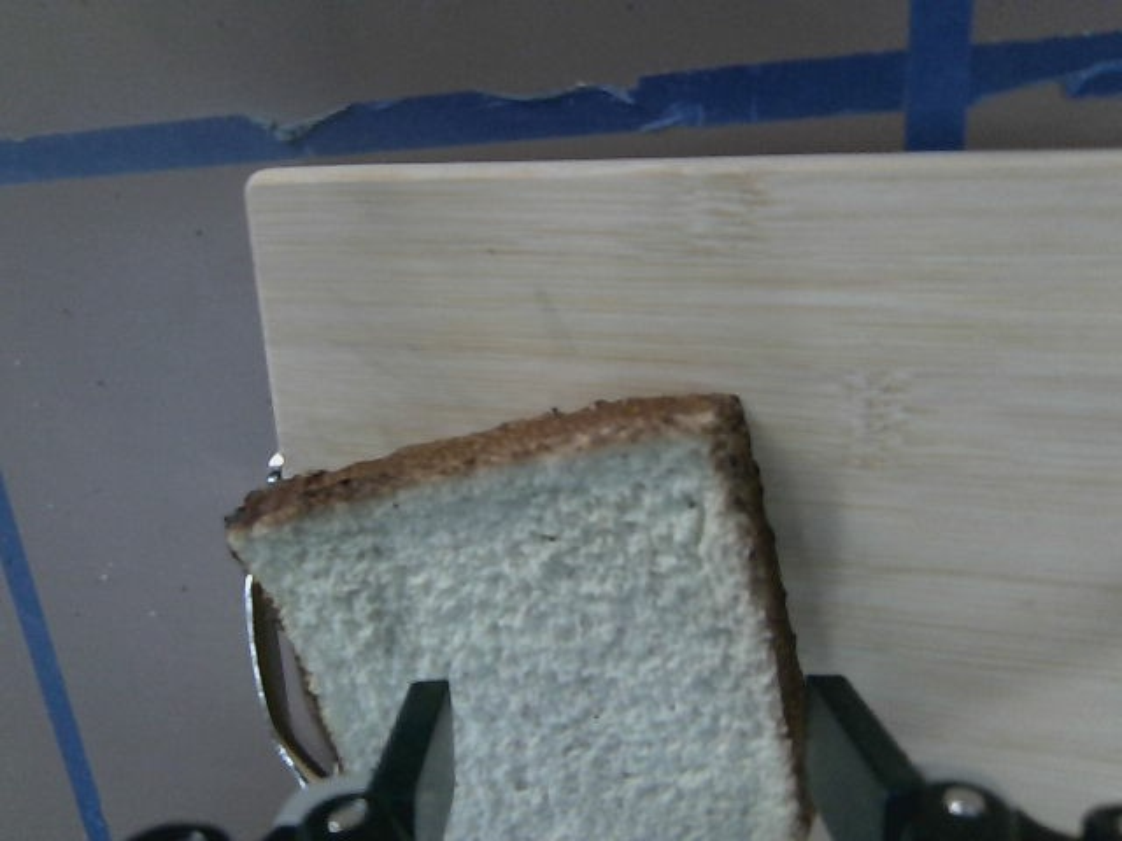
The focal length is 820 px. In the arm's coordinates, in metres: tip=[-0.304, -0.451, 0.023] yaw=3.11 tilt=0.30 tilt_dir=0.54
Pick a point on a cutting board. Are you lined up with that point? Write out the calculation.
Cutting board: pixel (908, 314)
Going straight down, the gripper lands at: (624, 713)
Offset right in the image ≈ 0.050 m
Offset up in the image ≈ 0.077 m
Image right, in the arm's axes = (cos(yaw), sin(yaw)) = (cos(3.11), sin(3.11)) = (-1.000, 0.032)
Image up, in the arm's axes = (-sin(yaw), cos(yaw)) = (-0.032, -1.000)
Move = offset right × image right + offset up × image up = 0.050 × (-1.000, 0.032) + 0.077 × (-0.032, -1.000) = (-0.052, -0.075) m
Target = tip + move = (-0.304, -0.451) + (-0.052, -0.075) = (-0.356, -0.526) m
Length of the move = √((-0.052)² + (-0.075)²) = 0.091 m
Lined up (within 0.02 m)? 0.091 ≥ 0.02, so no
